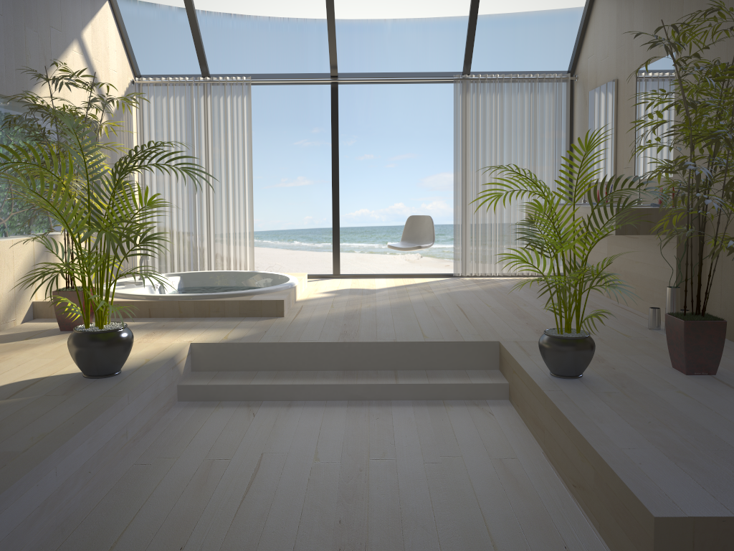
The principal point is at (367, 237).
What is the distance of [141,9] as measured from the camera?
15008 millimetres

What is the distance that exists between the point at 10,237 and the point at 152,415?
6.89 ft

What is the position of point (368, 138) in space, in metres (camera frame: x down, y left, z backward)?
(-2.64, -0.05, -16.86)

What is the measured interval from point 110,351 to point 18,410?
493mm

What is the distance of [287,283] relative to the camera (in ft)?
17.0

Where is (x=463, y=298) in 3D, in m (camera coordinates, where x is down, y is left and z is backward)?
(0.51, -0.82, -5.37)

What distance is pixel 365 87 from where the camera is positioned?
16775mm

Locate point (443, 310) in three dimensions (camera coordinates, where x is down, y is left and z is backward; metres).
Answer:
(0.55, -0.58, -4.80)

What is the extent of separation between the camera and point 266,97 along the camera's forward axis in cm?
1645

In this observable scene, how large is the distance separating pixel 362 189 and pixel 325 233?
5.04ft

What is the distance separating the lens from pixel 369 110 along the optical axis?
16807mm

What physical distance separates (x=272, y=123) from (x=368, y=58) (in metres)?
3.04

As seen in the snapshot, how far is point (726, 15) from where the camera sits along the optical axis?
148 inches

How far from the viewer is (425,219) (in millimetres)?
6389

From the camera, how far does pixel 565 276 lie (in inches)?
113

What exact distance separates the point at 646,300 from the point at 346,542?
3.29 meters

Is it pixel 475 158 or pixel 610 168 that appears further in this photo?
pixel 475 158

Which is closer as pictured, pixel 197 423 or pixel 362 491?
pixel 362 491

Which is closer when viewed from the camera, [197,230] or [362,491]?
[362,491]

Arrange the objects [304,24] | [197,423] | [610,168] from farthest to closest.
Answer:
1. [304,24]
2. [610,168]
3. [197,423]

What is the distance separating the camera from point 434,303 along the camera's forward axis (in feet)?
16.7

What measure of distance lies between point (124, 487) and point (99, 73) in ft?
14.2

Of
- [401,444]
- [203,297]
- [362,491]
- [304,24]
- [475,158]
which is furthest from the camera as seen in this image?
[304,24]
